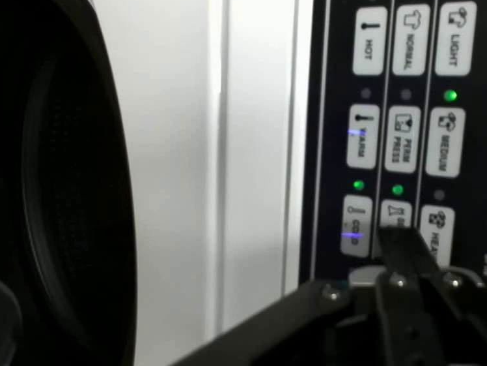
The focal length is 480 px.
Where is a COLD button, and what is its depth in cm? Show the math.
Location: (355, 226)
Edges: (354, 256), (359, 196)
Apparent span = sqrt((359 - 354)**2 + (256 - 196)**2) = 60 px
Actual span ~ 2.5 cm
Distance from the camera = focal length * actual span / apparent span = 480 * 2.5 / 60 = 20.0 cm
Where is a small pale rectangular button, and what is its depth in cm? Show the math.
Location: (403, 139)
Edges: (400, 172), (405, 106)
Apparent span = sqrt((405 - 400)**2 + (172 - 106)**2) = 66 px
Actual span ~ 2.6 cm
Distance from the camera = focal length * actual span / apparent span = 480 * 2.6 / 66 = 18.9 cm
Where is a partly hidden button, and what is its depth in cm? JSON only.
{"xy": [442, 229], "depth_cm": 18.1}
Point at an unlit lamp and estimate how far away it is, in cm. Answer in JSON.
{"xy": [440, 194], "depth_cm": 18.0}
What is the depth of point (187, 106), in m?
0.246
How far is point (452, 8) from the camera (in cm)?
17.2
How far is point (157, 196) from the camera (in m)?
0.266
